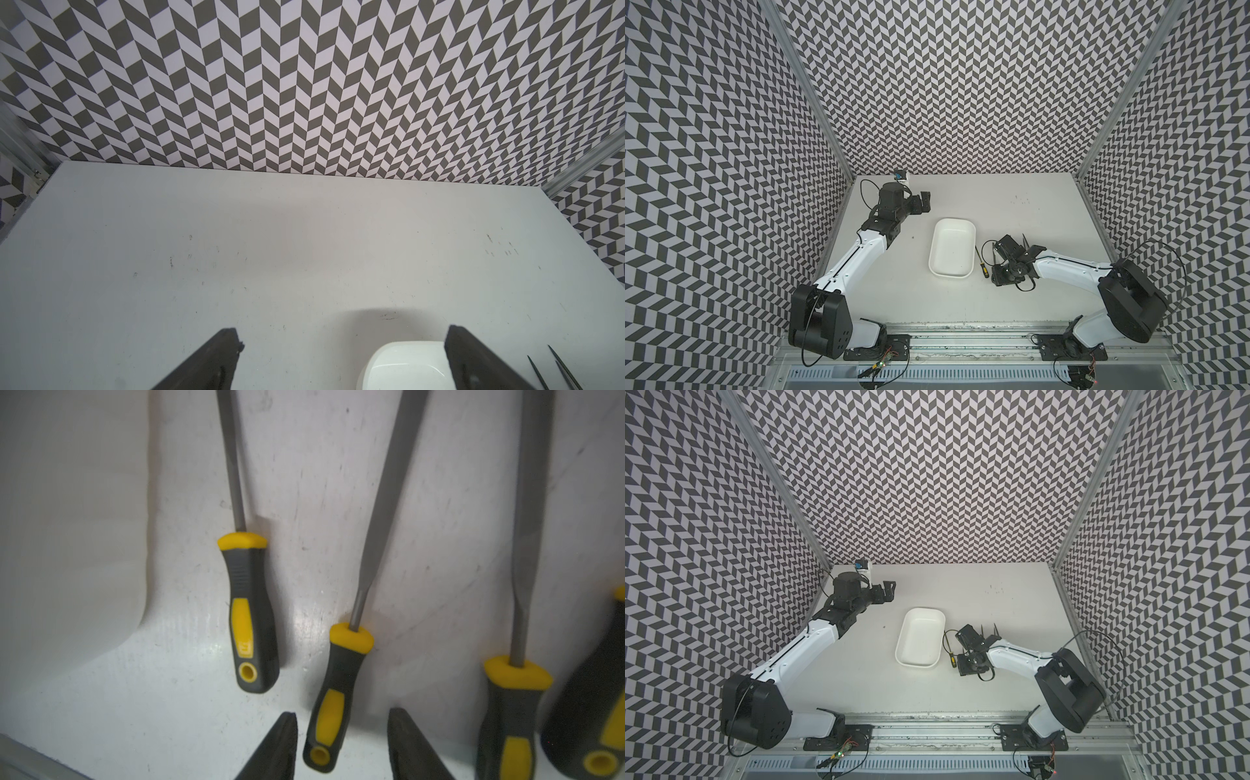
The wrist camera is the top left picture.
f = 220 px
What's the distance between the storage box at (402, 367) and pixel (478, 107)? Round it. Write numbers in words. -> forty-seven centimetres
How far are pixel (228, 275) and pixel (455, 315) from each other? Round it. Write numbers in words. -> thirty-eight centimetres
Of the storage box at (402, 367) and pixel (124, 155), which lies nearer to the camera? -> the storage box at (402, 367)
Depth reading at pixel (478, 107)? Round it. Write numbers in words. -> forty-five centimetres
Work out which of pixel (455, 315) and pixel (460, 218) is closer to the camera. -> pixel (455, 315)
